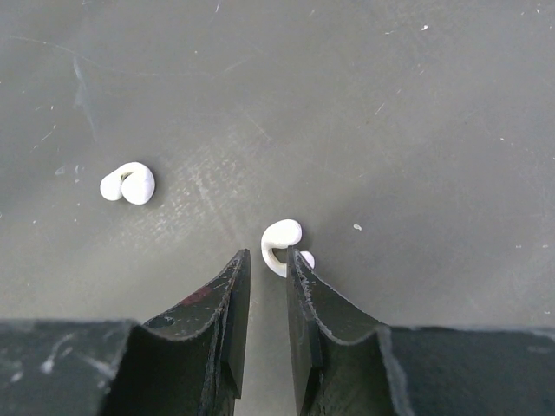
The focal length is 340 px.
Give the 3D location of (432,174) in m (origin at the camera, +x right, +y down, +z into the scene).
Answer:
(0.073, -0.017, 0.159)

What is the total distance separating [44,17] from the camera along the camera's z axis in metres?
0.208

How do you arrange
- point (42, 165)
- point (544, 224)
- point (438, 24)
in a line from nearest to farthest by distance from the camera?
point (544, 224) < point (438, 24) < point (42, 165)

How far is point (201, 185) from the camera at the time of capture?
17.6 centimetres

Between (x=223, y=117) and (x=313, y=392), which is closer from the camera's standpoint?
(x=313, y=392)

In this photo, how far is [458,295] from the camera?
150 mm

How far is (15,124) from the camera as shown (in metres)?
0.200

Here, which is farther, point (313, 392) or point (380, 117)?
point (380, 117)

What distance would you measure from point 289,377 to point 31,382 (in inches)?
5.63

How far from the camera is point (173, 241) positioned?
6.86 inches

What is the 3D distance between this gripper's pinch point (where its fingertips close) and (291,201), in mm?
33

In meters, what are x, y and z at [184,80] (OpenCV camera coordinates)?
(-0.051, -0.072, 0.186)

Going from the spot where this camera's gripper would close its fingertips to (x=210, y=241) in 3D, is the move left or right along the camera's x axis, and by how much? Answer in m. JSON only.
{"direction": "left", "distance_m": 0.030}

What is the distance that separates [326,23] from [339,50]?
17 millimetres

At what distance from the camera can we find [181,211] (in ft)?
0.577

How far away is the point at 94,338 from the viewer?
0.108 feet

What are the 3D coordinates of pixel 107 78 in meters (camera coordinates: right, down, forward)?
(-0.098, -0.077, 0.194)

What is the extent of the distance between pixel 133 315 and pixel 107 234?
0.045 m

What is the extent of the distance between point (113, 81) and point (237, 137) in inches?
3.30

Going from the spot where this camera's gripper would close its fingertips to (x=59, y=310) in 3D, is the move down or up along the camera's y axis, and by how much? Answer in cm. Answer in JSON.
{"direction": "down", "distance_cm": 3.3}

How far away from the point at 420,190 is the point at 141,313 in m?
0.150

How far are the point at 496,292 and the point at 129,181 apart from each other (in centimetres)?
17.9

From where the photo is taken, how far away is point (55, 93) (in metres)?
0.199

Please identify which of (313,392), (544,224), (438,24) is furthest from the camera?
(438,24)

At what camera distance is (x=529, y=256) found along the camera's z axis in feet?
0.484

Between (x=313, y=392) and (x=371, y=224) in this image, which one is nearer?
(x=313, y=392)

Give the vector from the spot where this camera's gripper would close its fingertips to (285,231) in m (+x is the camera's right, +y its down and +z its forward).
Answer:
(0.008, -0.011, 0.007)
